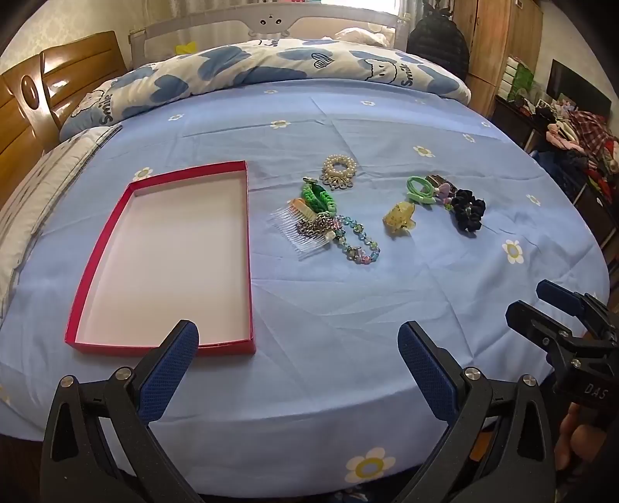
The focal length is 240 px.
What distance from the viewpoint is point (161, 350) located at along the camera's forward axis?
0.08 m

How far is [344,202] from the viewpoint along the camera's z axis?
1.061 feet

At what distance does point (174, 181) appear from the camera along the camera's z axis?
34.8cm

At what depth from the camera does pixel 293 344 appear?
0.20 metres

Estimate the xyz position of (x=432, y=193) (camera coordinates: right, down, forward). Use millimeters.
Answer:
(205, -94, 315)

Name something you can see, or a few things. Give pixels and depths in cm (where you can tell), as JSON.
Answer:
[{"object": "shallow red tray", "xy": [244, 252]}, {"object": "yellow clip", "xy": [399, 218], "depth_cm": 27.3}, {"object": "pearl band", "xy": [338, 168]}, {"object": "rolled duvet", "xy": [271, 66], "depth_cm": 68.7}, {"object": "striped pillow", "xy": [39, 193]}, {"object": "green chain", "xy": [318, 195]}]

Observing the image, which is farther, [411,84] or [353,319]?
[411,84]

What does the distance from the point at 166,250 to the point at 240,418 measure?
0.21m

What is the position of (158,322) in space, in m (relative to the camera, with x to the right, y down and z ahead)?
(-0.140, 0.068, 0.204)

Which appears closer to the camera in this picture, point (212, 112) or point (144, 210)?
point (144, 210)

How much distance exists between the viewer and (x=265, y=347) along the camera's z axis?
0.19 meters

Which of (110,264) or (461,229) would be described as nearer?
(110,264)

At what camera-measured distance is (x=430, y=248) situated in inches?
10.61

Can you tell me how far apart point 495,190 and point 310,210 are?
1.404 ft

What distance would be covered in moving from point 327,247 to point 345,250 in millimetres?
21

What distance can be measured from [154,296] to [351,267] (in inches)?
8.54

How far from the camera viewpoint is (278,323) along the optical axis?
0.21m

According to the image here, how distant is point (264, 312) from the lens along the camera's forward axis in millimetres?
217
